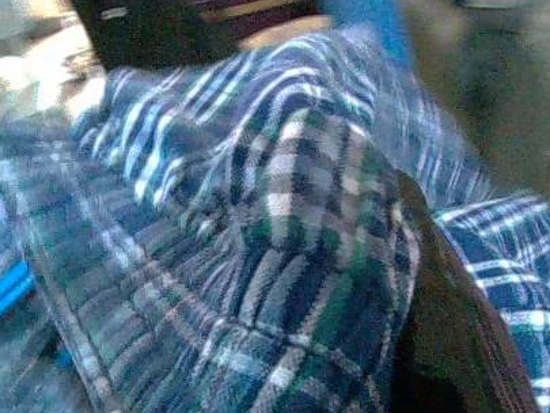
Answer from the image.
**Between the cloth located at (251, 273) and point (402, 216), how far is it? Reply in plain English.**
roughly 2.1 centimeters

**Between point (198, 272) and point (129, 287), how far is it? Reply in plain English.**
roughly 1.5 centimeters

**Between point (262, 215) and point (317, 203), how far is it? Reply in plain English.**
roughly 0.7 centimeters

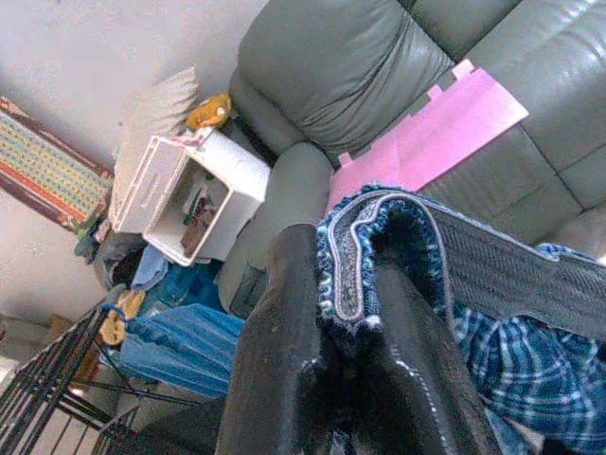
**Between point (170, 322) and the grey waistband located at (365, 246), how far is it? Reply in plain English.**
roughly 93.0 centimeters

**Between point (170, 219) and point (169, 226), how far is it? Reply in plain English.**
roughly 3.4 centimeters

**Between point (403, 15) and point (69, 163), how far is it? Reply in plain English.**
roughly 160.4 centimeters

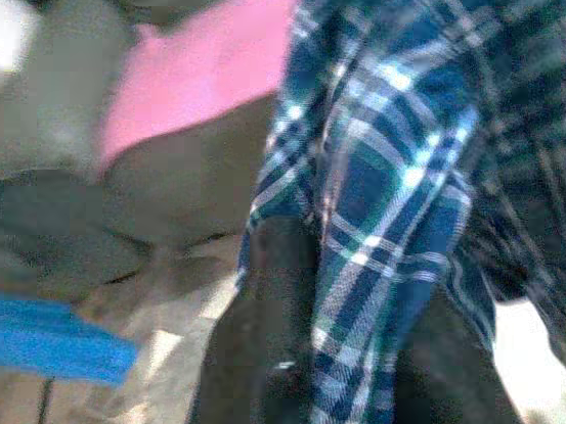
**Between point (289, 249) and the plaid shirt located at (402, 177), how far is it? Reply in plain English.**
roughly 2.3 centimeters

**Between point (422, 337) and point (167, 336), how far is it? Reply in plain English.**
roughly 108.7 centimeters

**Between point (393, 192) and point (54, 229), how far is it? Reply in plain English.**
roughly 103.9 centimeters

